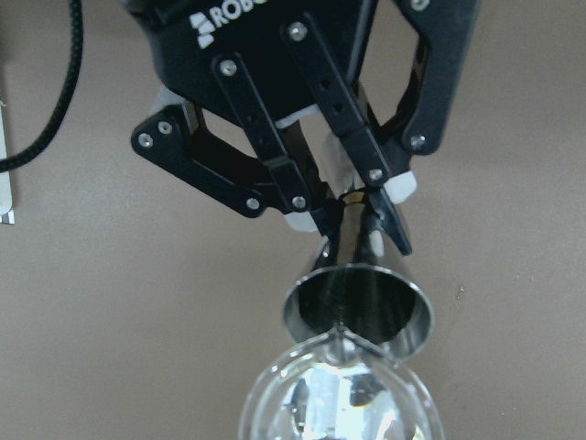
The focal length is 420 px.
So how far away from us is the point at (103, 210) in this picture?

Approx. 36.3 cm.

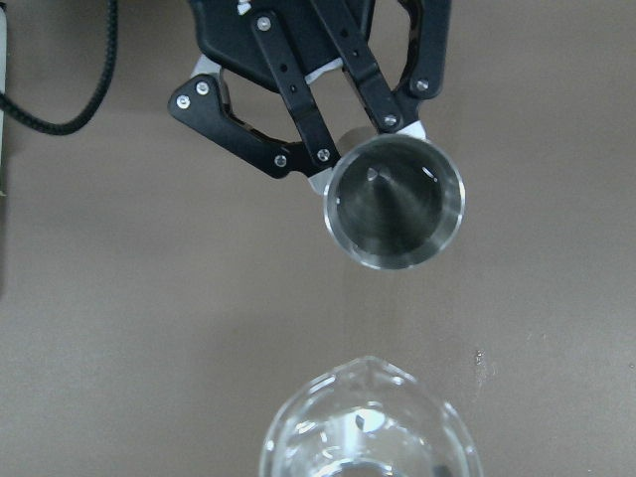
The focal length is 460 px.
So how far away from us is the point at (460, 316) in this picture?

Approx. 37.2 cm.

